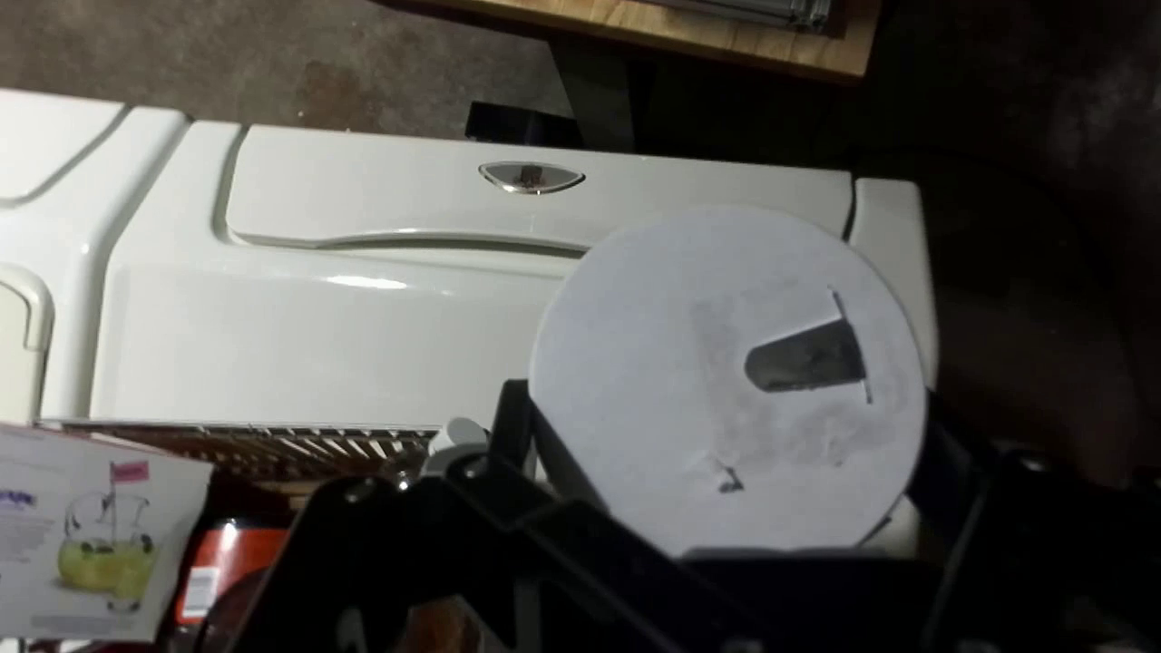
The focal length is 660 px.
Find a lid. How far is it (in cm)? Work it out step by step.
Position in the image: (654, 355)
Endpoints: (529, 387), (921, 370)
Size in the image = √((921 - 529)² + (387 - 370)²) = 392 px
Actual size ≈ 8.4 cm
Distance = focal length × actual size / size in the image = 660 × 8.4 / 392 = 14.1 cm
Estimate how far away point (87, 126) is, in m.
0.66
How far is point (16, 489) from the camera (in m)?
0.39
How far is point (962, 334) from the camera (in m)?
1.35
